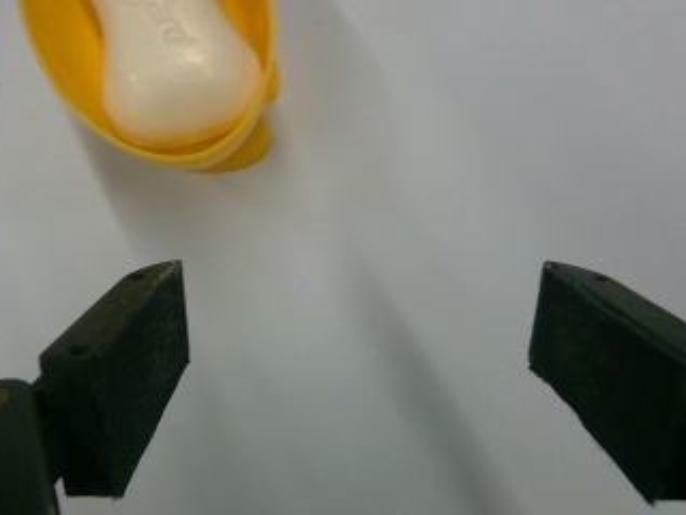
Is the point at (x=215, y=97) out past 0.2m from the camera? Write 1 for yes and 0 for no.

0

Find the dish. Give the pixel, then the depth in m.

(x=69, y=69), 0.133m

